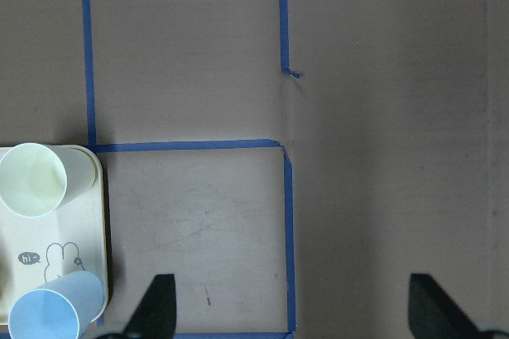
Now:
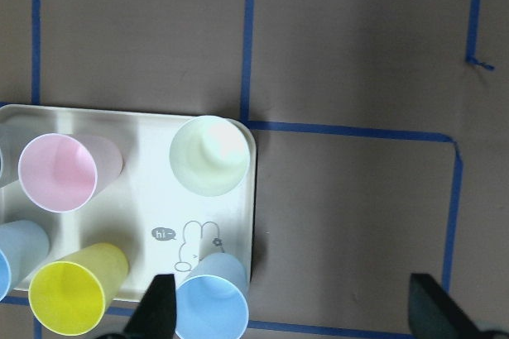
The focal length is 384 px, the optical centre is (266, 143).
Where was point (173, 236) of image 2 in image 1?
[38, 260]
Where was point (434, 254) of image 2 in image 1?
[279, 252]
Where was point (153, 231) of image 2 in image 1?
[19, 256]
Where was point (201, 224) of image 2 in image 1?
[62, 245]
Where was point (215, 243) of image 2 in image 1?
[76, 262]
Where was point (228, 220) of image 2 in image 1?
[86, 239]
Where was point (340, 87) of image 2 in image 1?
[174, 106]
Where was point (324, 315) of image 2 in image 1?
[184, 323]
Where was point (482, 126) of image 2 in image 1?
[304, 129]
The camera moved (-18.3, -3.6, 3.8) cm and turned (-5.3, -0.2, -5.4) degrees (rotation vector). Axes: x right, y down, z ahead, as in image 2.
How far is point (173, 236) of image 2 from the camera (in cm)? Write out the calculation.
In image 1: (38, 260)
Lens distortion: small
With the camera's turn undone = (38, 260) rotated by (5.3, 0.2, 5.4) degrees = (36, 201)
Disparity in x = 36 - 173 = -137 px
Pixels from centre = 36 - 266 = -230 px
Depth = (focal length × move right - pixels from centre × move ahead) / disparity = (384 × (-18.3) - (-230) × 3.8) / (-137) = (-7027.2 - (-874)) / (-137) = -6153.2 / (-137) = 44.9 cm
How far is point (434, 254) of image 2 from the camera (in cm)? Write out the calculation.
In image 1: (279, 252)
Lens distortion: small
With the camera's turn undone = (279, 252) rotated by (5.3, 0.2, 5.4) degrees = (272, 215)
Disparity in x = 272 - 434 = -162 px
Pixels from centre = 272 - 266 = 6 px
Depth = (focal length × move right - pixels from centre × move ahead) / disparity = (384 × (-18.3) - 6 × 3.8) / (-162) = (-7027.2 - 22.8) / (-162) = -7050 / (-162) = 43.5 cm
